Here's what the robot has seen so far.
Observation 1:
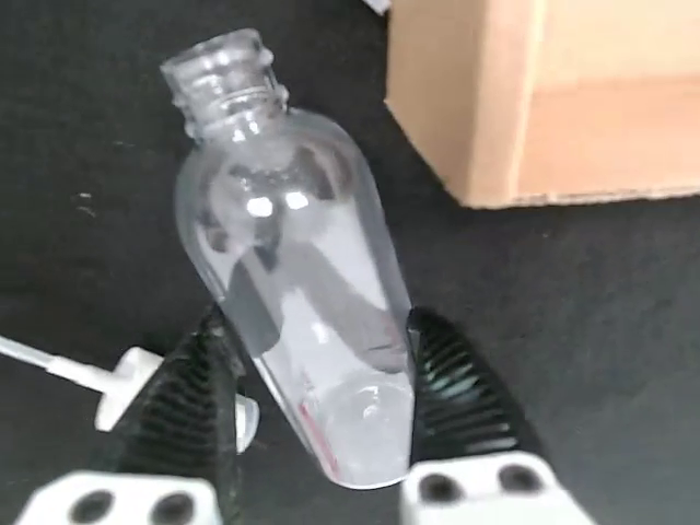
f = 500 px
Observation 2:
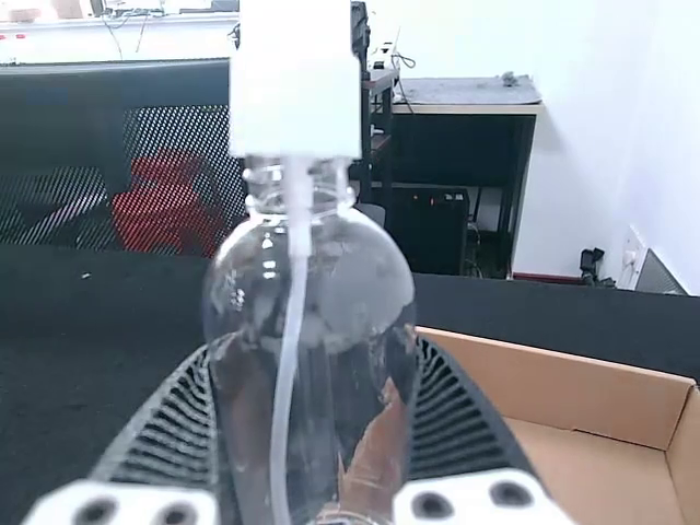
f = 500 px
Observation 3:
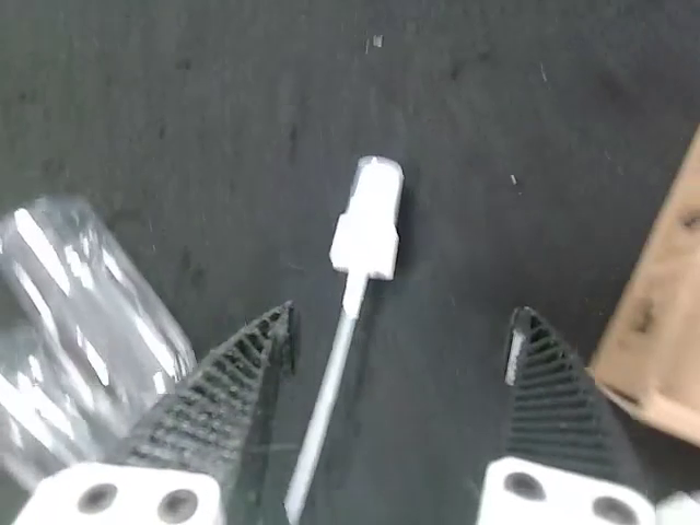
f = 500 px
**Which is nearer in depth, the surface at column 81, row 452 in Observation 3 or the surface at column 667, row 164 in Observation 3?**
the surface at column 667, row 164 in Observation 3

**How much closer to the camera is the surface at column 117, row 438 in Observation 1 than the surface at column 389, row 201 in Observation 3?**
11.3 cm

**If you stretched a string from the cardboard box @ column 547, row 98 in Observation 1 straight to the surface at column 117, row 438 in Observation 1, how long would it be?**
approximately 11.1 cm

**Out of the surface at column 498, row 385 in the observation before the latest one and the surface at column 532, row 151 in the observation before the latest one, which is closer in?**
the surface at column 498, row 385 in the observation before the latest one

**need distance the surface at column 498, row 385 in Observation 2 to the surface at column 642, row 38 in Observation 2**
approximately 130.9 cm

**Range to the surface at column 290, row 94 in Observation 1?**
approximately 11.1 cm

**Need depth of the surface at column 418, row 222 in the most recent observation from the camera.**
approximately 19.6 cm

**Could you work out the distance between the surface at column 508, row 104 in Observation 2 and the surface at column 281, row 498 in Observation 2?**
approximately 149.2 cm

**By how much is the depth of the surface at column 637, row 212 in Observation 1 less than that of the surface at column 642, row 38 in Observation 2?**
109.4 cm

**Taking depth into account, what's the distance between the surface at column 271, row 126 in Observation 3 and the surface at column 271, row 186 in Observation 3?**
approximately 2.6 cm

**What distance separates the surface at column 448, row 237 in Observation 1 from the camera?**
approximately 13.8 cm

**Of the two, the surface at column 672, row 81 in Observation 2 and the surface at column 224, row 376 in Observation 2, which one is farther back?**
the surface at column 672, row 81 in Observation 2

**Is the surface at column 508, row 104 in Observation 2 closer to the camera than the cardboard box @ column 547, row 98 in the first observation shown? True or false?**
false

